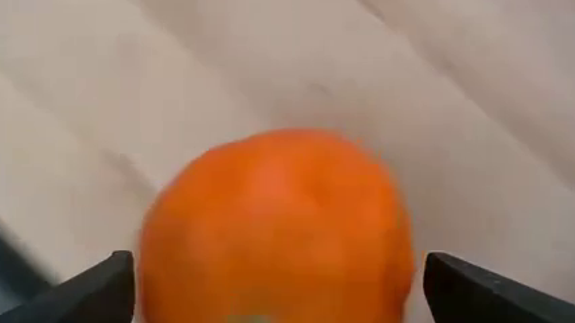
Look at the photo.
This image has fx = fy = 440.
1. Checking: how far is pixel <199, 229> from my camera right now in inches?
4
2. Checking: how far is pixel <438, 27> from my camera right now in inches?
6
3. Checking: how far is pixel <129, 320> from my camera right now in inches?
4
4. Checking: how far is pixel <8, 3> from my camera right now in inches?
6
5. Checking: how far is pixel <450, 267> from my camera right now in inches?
4
